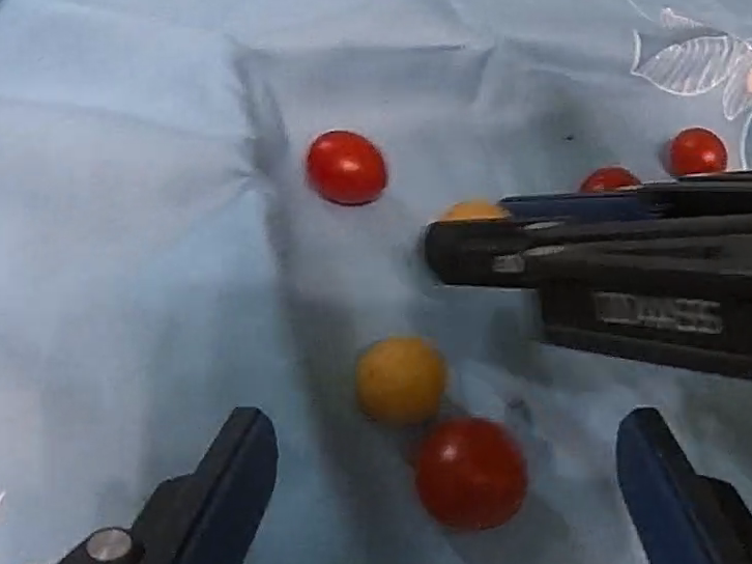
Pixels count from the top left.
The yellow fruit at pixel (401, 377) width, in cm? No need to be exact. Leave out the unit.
3

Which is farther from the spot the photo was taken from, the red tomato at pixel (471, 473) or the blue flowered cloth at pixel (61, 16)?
blue flowered cloth

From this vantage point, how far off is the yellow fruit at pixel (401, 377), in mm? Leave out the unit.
172

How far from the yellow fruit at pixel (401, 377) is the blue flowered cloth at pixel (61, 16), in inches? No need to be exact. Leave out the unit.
8

